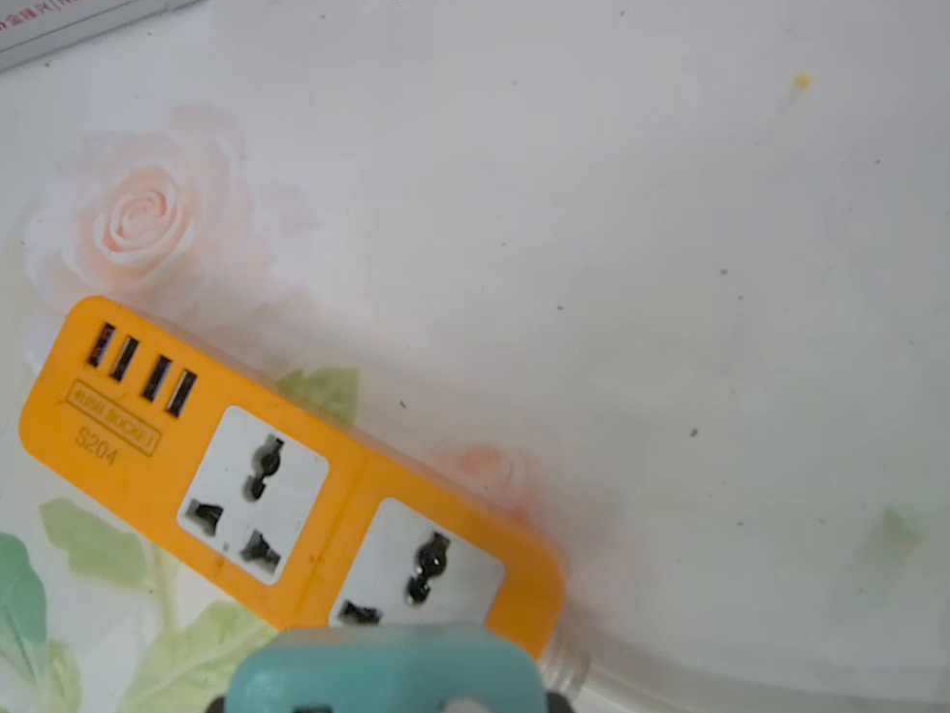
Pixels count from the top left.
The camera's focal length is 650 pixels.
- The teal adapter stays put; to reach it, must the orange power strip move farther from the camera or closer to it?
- Closer
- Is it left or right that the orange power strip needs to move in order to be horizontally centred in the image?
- Right
